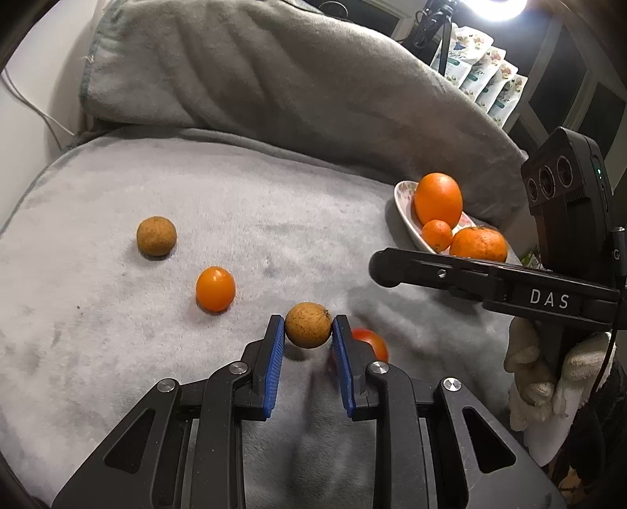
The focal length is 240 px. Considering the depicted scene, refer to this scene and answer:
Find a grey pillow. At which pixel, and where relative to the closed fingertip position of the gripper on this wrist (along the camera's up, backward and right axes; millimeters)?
[293,78], offset (236, -79, -17)

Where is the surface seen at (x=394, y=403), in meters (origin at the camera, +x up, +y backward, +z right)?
(-0.043, -0.061, 0.026)

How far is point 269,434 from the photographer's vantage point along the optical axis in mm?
97

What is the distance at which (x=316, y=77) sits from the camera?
0.211 metres

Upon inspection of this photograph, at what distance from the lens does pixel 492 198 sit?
38.4 centimetres

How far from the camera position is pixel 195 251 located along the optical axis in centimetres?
15.6

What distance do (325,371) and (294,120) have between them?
0.874ft

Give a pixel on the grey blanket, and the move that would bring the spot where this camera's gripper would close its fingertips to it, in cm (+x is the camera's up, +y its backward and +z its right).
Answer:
[156, 352], offset (-1.4, 2.7, -8.1)

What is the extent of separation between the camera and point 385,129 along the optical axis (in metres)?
0.265

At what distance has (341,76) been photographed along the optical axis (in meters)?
0.210

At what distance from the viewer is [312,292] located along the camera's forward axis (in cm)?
16.8

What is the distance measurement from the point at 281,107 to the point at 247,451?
31.0 cm

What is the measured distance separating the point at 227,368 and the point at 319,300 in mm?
95

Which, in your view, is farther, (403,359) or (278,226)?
(278,226)

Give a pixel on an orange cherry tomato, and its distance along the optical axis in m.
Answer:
(215, 289), 0.124 m

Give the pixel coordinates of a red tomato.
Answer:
(377, 345)

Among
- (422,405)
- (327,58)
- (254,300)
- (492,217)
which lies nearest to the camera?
(422,405)

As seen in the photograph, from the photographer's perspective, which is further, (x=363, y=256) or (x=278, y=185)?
(x=278, y=185)

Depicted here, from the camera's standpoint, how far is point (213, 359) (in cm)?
11.5

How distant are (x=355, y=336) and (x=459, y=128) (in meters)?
0.338

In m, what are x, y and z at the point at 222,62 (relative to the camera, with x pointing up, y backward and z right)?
(0.216, -0.184, -0.094)

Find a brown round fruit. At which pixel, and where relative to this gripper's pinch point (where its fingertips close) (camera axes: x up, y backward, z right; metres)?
(307, 325), offset (0.003, 0.016, 0.000)
